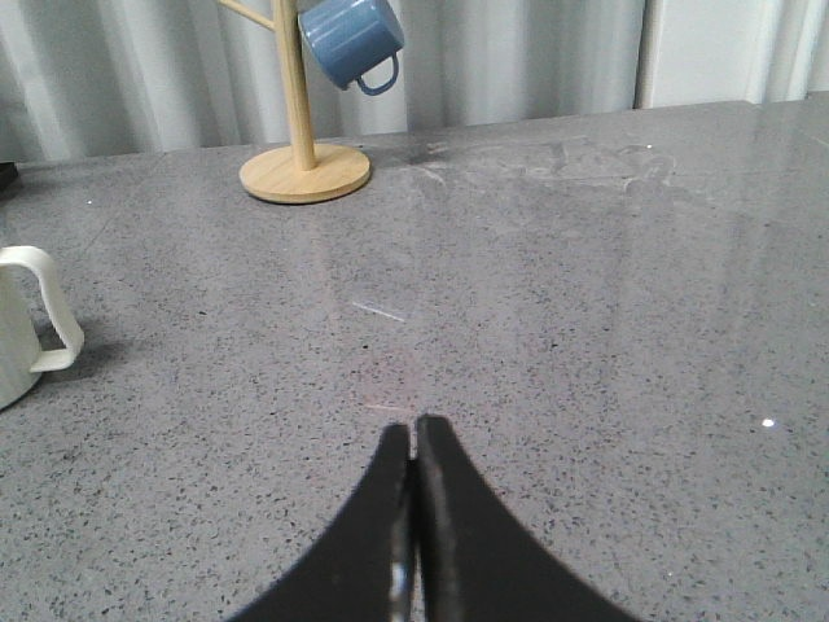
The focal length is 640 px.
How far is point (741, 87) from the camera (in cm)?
74.5
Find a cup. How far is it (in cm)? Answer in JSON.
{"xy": [23, 362], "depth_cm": 36.6}
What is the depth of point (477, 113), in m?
0.761
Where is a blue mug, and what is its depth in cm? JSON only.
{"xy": [352, 35], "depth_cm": 52.2}
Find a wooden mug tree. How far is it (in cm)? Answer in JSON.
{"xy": [308, 171], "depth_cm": 61.6}
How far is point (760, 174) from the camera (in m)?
0.571
